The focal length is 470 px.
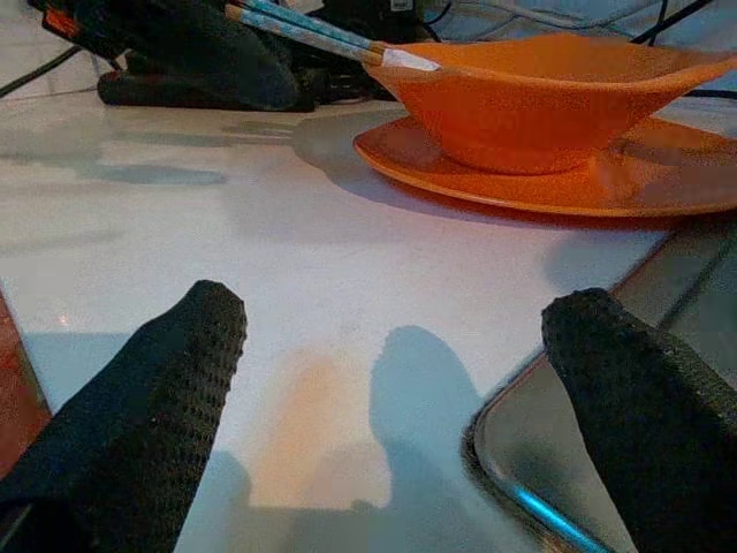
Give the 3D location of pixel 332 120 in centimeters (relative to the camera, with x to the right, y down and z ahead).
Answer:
(-2.8, -12.3, 39.1)

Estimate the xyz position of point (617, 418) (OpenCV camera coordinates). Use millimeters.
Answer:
(42, 25, 75)

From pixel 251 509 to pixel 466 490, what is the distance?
0.048 m

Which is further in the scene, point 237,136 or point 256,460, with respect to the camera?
point 237,136

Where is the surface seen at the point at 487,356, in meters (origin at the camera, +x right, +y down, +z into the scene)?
(0.036, 0.027, 0.136)

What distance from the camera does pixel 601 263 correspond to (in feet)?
0.579

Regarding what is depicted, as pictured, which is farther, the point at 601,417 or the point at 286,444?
the point at 286,444

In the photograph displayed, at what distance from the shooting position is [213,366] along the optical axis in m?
0.081

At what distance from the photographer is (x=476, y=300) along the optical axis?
0.161 metres

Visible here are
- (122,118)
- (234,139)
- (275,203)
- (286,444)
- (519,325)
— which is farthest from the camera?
(122,118)

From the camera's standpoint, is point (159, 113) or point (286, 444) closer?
point (286, 444)

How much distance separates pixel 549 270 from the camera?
174 millimetres

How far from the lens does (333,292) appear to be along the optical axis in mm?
171

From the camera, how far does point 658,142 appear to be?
0.933 feet

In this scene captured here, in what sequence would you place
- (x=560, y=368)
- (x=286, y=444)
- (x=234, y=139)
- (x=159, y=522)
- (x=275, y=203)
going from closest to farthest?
(x=159, y=522), (x=560, y=368), (x=286, y=444), (x=275, y=203), (x=234, y=139)

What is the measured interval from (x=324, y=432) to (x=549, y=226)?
141mm

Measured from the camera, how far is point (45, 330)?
0.161 m

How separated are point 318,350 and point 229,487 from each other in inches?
1.88

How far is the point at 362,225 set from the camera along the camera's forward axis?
216 mm

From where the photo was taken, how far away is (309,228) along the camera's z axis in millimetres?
215

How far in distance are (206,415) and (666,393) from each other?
72 mm

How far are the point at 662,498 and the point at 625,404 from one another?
1.4 cm

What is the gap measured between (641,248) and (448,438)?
0.127 m
